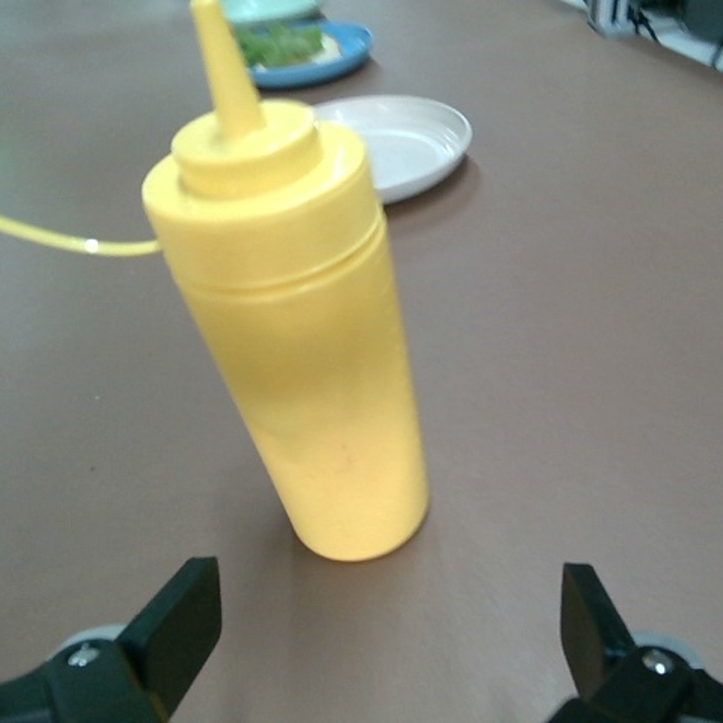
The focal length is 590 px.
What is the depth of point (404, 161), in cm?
50.5
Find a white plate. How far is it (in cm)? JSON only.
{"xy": [416, 136], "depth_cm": 54.0}
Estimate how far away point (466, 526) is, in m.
0.253
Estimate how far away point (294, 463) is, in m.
0.196
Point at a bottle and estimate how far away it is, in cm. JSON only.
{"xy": [261, 204], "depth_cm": 13.7}
